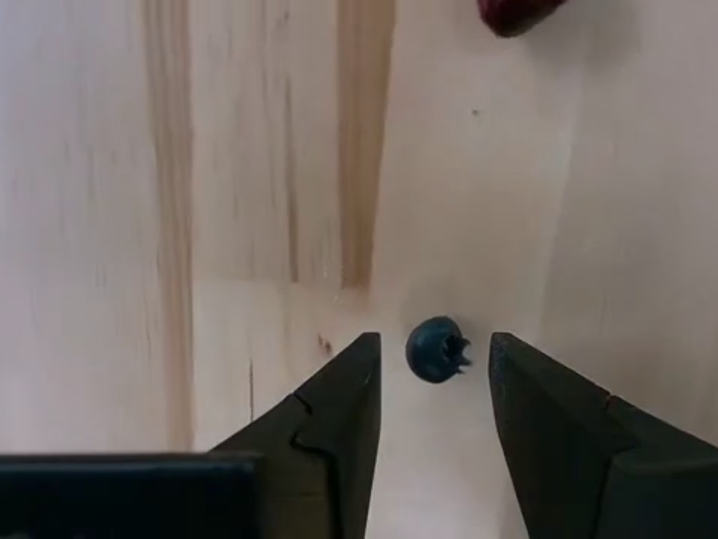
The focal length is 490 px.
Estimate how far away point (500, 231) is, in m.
0.117
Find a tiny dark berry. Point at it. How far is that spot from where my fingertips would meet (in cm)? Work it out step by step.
Where the fingertips would meet: pixel (444, 358), depth: about 11.0 cm
Tiny dark berry: pixel (436, 349), depth: about 11.5 cm
Forward = object depth - fingertip depth = 11.5 - 11.0 = 0.5 cm
Right of the fingertips: about -0.1 cm
Down from the fingertips: about -0.1 cm
Distance = sqrt(forward^2 + right^2 + down^2) = sqrt(0.5^2 + (-0.1)^2 + (-0.1)^2) = 0.5 cm
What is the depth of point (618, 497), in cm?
5.7
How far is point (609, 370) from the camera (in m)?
0.128
